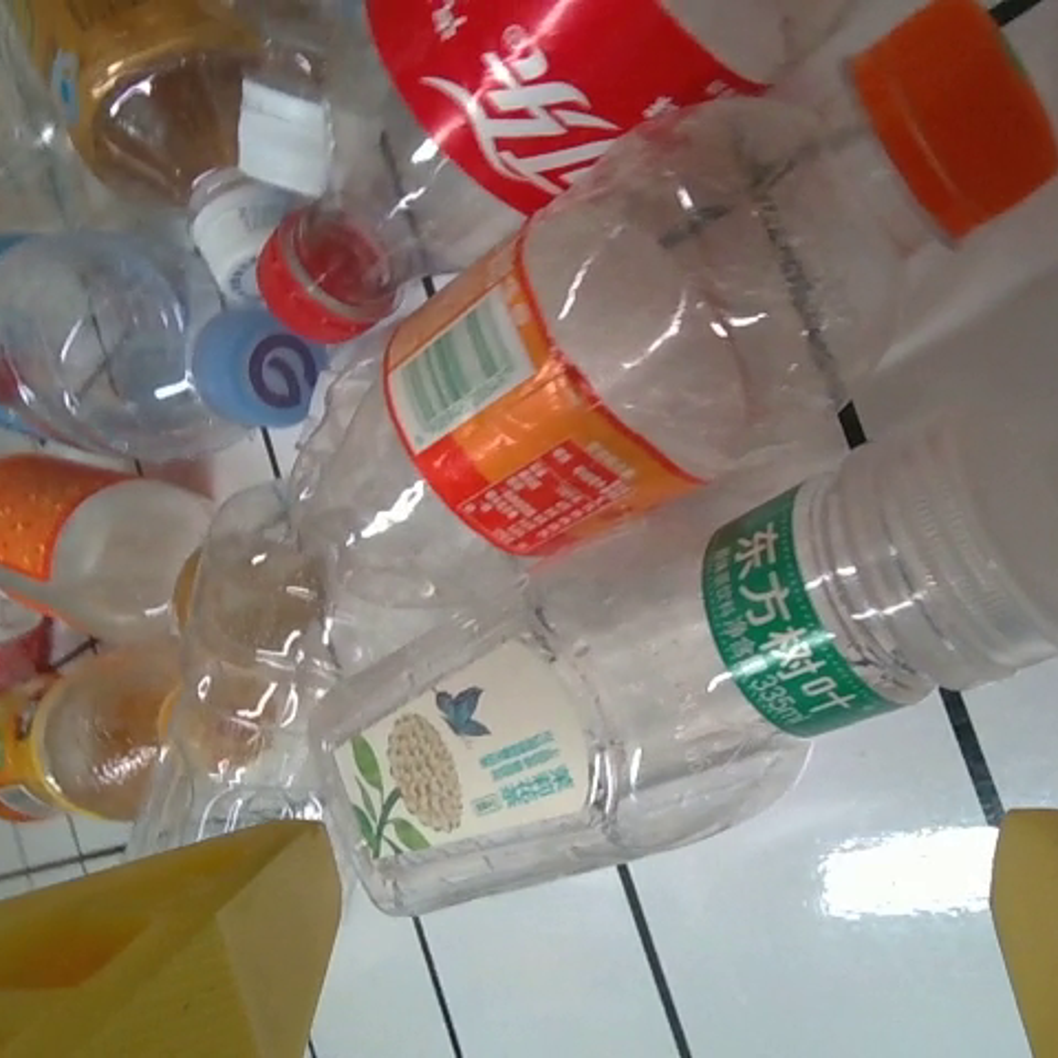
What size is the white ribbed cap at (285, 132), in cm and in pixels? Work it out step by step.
Actual span ≈ 2.1 cm
Edges: (269, 184), (297, 96)
Span in pixels = √((297 − 269)² + (184 − 96)²) = 92 px
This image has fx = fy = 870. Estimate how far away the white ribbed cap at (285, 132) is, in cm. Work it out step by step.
Distance from the camera = focal length × actual span / span in pixels = 870 × 2.1 / 92 = 19.9 cm
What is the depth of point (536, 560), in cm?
16.9
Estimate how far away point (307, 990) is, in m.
0.087
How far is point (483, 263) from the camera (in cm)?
14.9
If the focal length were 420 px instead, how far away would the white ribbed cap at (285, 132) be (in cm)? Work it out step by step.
Distance from the camera = focal length × actual span / span in pixels = 420 × 2.1 / 92 = 9.6 cm
